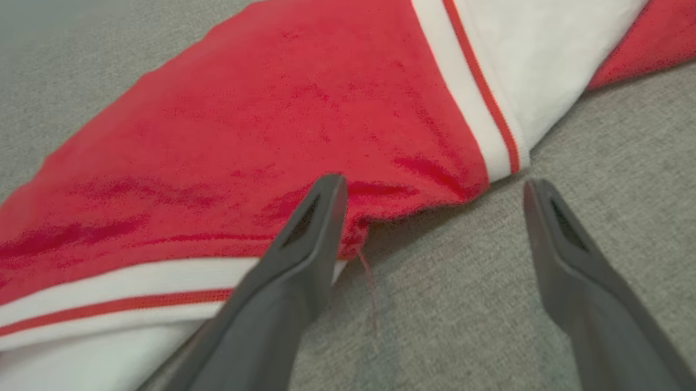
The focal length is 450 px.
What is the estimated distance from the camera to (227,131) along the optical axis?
14.3 cm

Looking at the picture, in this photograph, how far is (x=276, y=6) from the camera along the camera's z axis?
0.171 metres

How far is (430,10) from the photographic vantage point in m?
0.141

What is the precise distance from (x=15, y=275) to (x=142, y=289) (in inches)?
1.59

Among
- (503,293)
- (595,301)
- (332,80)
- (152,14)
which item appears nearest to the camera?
(595,301)

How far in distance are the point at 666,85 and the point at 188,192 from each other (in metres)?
0.162

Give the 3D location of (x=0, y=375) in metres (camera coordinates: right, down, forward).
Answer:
(-0.100, 0.052, 0.146)

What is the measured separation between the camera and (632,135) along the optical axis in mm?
135

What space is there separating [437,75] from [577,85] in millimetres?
48

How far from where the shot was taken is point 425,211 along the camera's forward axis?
14.0 centimetres

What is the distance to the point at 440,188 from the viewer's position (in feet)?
0.427

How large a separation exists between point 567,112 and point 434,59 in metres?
0.052

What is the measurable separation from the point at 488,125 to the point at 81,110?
0.190 metres

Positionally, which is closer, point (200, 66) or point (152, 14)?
point (200, 66)

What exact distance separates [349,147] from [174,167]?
0.051 metres

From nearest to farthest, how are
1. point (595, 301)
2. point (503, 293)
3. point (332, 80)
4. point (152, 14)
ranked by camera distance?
point (595, 301) → point (503, 293) → point (332, 80) → point (152, 14)

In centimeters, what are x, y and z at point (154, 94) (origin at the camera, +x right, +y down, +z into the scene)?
(-6.3, -3.4, 15.7)

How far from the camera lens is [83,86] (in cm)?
24.0

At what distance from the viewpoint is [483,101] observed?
0.437 feet

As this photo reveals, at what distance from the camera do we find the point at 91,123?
16.7cm

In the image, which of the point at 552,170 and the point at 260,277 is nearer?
the point at 260,277

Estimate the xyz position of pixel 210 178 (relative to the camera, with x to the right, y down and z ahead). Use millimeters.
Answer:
(-39, -5, 136)

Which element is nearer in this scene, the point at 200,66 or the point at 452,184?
the point at 452,184
